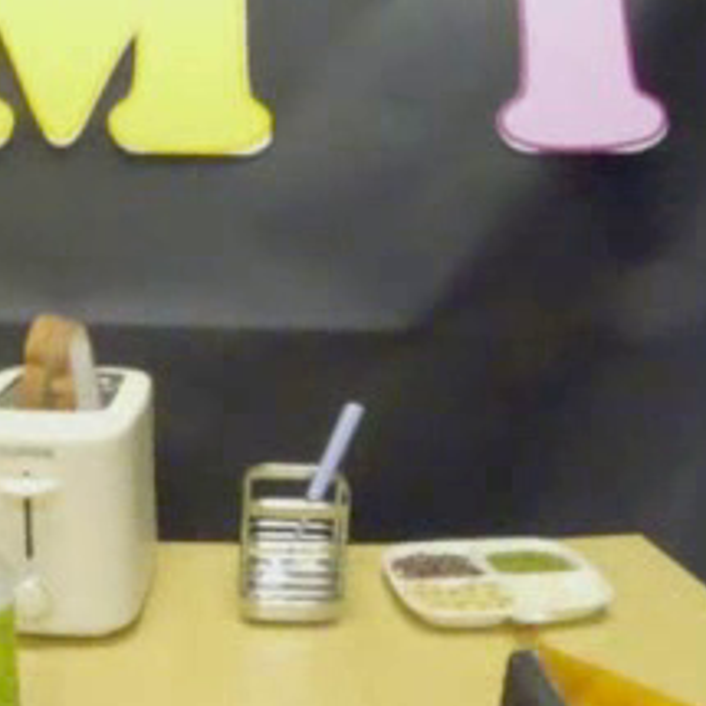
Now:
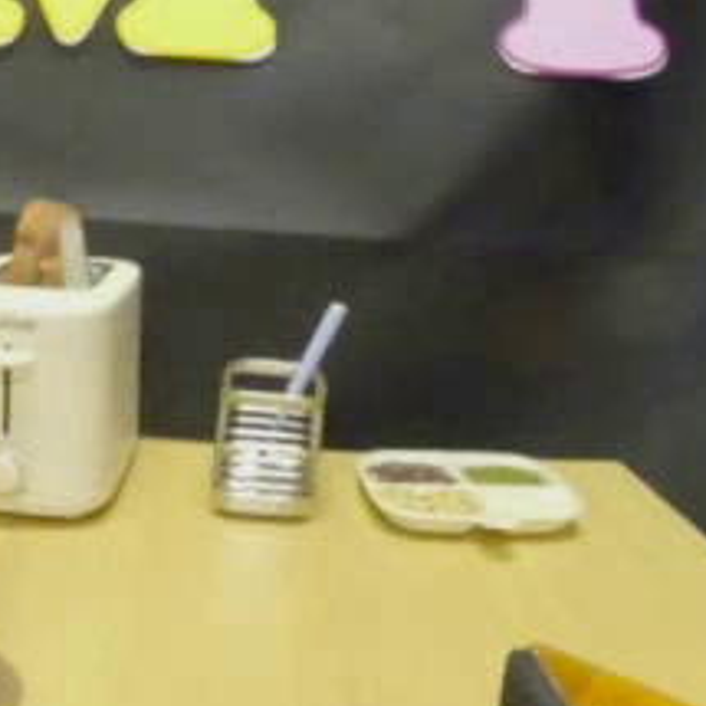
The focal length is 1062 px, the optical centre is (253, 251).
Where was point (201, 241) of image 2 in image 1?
[210, 341]
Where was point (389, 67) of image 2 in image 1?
[387, 152]
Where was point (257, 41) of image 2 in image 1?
[253, 132]
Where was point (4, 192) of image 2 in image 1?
[5, 299]
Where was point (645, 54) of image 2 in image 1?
[645, 126]
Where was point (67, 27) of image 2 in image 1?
[58, 127]
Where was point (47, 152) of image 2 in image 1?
[46, 257]
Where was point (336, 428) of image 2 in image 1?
[359, 526]
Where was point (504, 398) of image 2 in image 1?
[521, 479]
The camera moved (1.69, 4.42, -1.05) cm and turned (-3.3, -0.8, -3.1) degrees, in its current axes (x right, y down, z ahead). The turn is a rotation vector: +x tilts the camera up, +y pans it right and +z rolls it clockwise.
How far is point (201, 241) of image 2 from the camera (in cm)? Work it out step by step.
In image 1: (210, 341)
Lens distortion: too large to triangulate
Estimated depth ≈ 97.6 cm
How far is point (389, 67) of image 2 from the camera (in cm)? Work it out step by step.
In image 1: (387, 152)
Lens distortion: too large to triangulate
Estimated depth ≈ 97.5 cm
